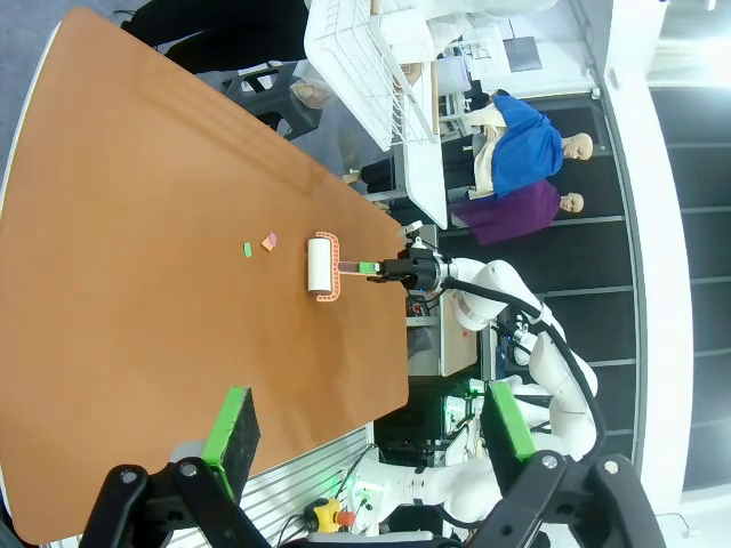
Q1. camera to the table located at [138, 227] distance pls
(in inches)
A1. 17.0 in

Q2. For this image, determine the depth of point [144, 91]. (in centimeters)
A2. 43.4 cm

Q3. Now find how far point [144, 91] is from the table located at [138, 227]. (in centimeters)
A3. 17.7 cm

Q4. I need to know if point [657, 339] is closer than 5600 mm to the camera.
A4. yes

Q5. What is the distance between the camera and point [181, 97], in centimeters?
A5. 49.5 cm

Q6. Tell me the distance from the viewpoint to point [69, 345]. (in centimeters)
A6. 33.2 cm

